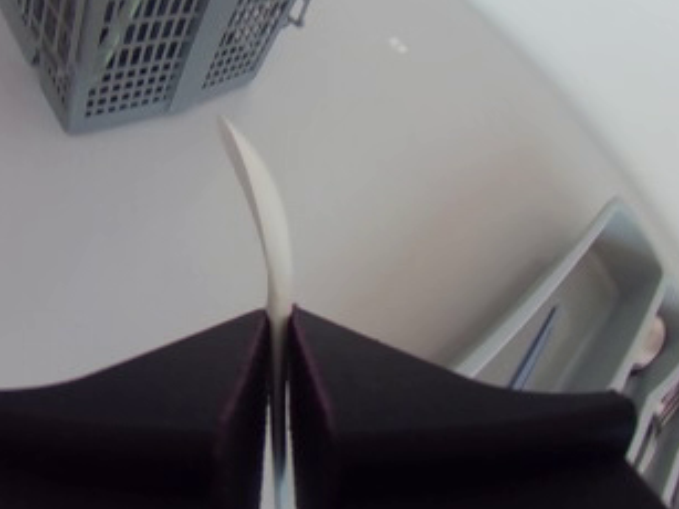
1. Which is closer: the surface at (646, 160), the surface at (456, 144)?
The surface at (456, 144).
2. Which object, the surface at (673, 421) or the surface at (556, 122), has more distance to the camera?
The surface at (556, 122).
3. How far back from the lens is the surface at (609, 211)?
Approx. 38.1 cm.
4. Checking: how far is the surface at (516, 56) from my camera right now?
Approx. 61.8 cm.
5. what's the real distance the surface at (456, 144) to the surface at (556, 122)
Approx. 22.9 cm.
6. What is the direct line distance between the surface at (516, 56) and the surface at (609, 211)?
Approx. 33.1 cm.
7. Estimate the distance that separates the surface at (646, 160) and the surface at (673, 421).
Approx. 37.8 cm.
